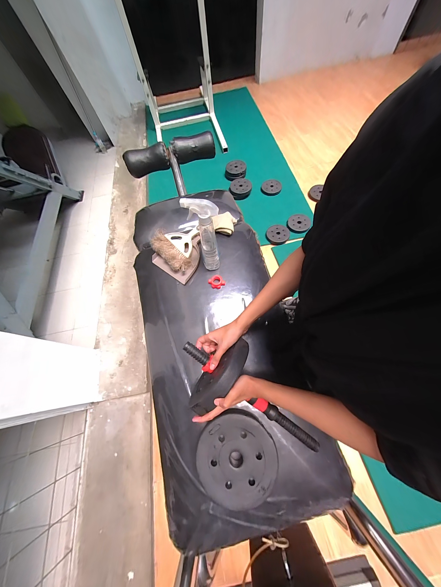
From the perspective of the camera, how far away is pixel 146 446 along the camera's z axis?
977mm

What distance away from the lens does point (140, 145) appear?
198.3cm

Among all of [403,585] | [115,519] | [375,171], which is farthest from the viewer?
[115,519]

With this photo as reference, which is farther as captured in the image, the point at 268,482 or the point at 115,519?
the point at 115,519

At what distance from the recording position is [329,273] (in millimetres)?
345

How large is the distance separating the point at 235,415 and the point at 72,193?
260.9 centimetres

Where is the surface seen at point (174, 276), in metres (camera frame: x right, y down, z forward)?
(-0.146, -0.053, 0.610)

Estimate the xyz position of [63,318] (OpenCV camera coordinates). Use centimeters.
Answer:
(-127.7, 20.4, 156.7)

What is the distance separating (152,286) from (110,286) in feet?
2.90

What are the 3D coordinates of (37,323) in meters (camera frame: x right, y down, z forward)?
(-1.476, 0.242, 1.552)

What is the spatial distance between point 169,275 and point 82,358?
0.83 metres

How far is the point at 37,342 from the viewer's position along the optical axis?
804 millimetres

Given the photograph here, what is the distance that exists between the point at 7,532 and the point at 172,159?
2299 mm

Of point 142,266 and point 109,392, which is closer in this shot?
point 142,266

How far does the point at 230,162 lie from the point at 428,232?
1.75m

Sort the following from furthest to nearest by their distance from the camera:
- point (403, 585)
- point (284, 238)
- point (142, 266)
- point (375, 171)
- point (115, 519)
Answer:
point (284, 238)
point (115, 519)
point (142, 266)
point (403, 585)
point (375, 171)

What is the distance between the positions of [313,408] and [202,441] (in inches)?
11.13

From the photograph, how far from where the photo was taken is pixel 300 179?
5.315 feet

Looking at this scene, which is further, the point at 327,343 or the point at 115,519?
the point at 115,519

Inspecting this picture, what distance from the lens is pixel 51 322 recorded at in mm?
1552

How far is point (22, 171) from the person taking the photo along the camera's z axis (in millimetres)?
1470

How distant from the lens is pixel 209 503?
0.44 m

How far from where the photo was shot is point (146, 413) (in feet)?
3.40
